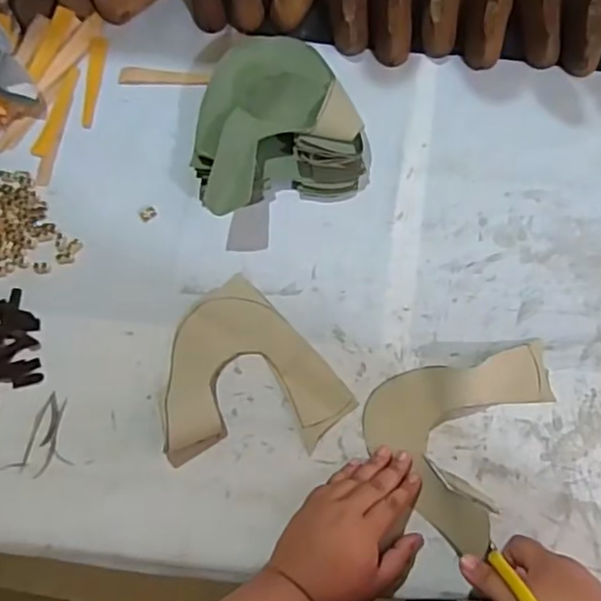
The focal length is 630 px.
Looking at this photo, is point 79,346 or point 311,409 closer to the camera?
point 311,409

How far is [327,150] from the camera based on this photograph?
2.039 feet

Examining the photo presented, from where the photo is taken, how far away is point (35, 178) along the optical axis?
733 millimetres

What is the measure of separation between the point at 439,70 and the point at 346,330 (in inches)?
12.67

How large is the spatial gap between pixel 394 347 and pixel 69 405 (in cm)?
31.8

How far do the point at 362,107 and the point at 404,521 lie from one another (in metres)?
0.439

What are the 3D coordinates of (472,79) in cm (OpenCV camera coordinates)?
(19.5, -24.9, 69.4)

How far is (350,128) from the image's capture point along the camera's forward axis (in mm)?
637

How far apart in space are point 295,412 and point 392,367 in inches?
4.03

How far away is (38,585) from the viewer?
131.2 centimetres

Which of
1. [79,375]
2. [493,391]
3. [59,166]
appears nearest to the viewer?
[493,391]

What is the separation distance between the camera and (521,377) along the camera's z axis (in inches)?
22.54

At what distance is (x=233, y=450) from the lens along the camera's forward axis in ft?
1.957

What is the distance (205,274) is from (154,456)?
187 mm

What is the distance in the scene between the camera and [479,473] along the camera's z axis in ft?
1.817

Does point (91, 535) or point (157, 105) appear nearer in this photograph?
point (91, 535)

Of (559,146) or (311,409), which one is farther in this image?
(559,146)

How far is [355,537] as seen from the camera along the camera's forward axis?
0.498m

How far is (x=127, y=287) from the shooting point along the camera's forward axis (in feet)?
2.193

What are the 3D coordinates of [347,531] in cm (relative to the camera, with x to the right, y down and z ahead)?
(4.0, 18.6, 50.1)

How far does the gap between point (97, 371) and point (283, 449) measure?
0.659 feet

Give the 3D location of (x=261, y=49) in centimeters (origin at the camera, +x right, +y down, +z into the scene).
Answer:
(-3.8, -26.9, 69.2)

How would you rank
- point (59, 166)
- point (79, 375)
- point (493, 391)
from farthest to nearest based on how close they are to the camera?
point (59, 166) → point (79, 375) → point (493, 391)
